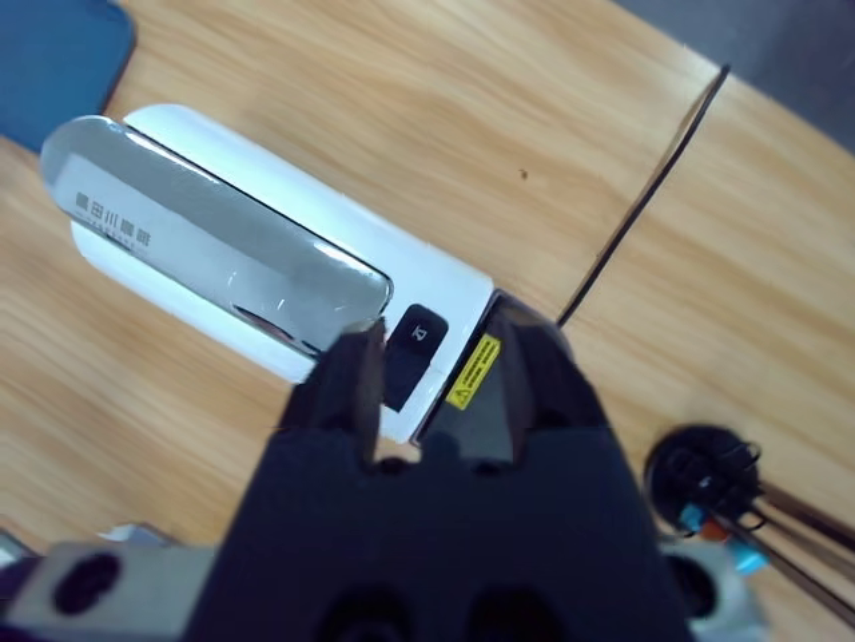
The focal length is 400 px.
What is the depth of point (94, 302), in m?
0.403
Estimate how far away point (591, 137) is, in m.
0.383
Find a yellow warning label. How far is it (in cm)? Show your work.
Position in the image: (478, 364)
Endpoints: (454, 404), (494, 339)
Apparent size = sqrt((494 - 454)^2 + (404 - 339)^2) = 76 px
True size: about 4.4 cm
Distance = focal length * true size / apparent size = 400 * 4.4 / 76 = 23.2 cm
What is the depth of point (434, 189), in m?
0.390
